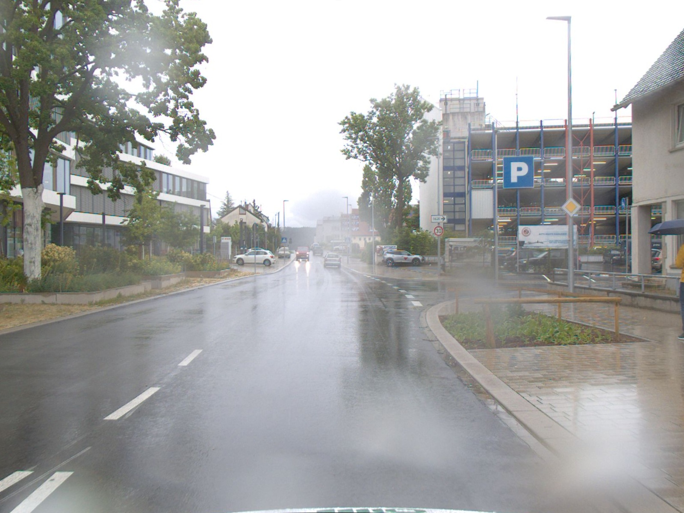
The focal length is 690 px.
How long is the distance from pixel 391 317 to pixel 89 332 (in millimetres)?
25328

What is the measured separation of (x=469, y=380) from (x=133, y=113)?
19.9m

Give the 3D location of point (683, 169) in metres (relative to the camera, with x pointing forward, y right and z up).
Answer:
(21.98, 10.83, 2.65)

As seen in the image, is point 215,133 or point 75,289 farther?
point 215,133

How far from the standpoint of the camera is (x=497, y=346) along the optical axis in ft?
36.4

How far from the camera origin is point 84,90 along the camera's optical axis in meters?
20.8

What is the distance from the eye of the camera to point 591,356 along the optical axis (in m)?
9.82

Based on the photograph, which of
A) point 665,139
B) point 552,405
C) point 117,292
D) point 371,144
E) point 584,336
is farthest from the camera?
point 371,144

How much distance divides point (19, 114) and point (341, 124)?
5481 centimetres

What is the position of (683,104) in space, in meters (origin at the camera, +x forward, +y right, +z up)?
(22.37, 11.03, 4.66)

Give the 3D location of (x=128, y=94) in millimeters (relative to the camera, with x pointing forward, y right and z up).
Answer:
(26024, -8087, 5832)

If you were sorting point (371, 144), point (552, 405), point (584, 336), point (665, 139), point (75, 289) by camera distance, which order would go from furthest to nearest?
point (371, 144)
point (665, 139)
point (75, 289)
point (584, 336)
point (552, 405)

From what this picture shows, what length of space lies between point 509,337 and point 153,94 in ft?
53.0

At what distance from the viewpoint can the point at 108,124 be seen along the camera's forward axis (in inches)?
963

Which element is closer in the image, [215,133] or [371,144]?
[215,133]

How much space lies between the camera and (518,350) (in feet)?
35.6

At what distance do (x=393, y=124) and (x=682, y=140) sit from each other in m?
52.0

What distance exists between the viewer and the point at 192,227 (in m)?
70.9

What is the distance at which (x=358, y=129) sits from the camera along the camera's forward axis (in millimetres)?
73431

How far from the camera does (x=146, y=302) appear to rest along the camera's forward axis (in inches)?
810

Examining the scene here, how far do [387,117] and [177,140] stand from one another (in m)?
48.7

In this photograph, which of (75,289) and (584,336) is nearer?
(584,336)

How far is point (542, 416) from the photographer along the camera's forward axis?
6646mm
